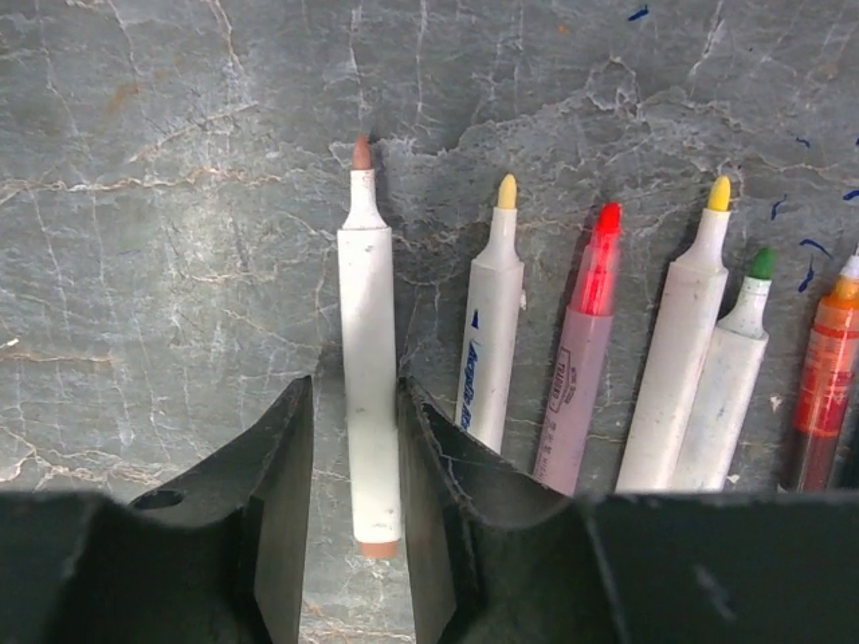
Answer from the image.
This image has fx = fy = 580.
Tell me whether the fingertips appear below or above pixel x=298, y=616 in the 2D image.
Above

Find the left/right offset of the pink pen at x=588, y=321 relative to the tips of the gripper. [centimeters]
5.6 cm to the right

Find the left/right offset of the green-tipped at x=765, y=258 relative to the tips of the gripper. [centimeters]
9.6 cm to the right

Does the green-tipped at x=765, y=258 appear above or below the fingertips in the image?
Above

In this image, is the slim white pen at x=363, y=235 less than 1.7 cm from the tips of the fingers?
No

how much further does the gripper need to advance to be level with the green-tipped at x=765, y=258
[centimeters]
1.6 cm

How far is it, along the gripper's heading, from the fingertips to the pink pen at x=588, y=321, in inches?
0.3 in

